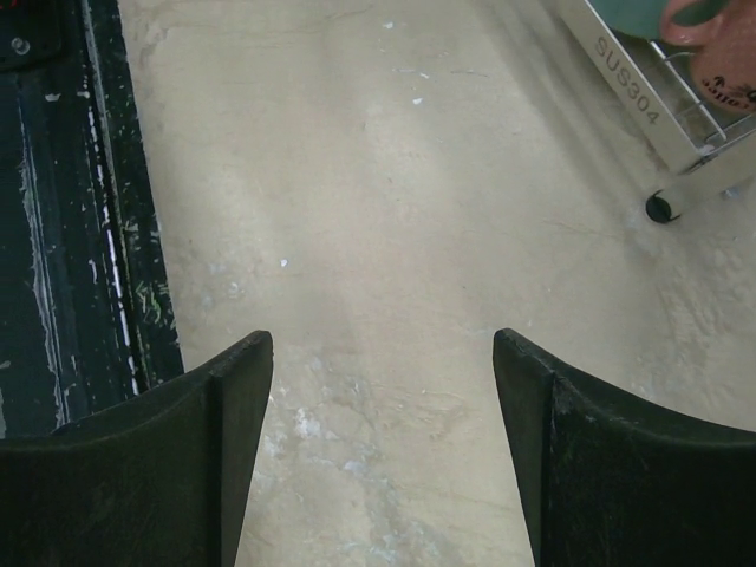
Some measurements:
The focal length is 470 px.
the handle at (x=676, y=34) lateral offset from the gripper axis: 175 mm to the right
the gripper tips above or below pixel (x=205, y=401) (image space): above
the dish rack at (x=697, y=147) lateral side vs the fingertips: right
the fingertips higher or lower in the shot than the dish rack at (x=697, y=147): lower
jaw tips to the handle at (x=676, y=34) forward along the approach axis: 208 mm
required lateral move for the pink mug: right
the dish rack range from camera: 266 mm
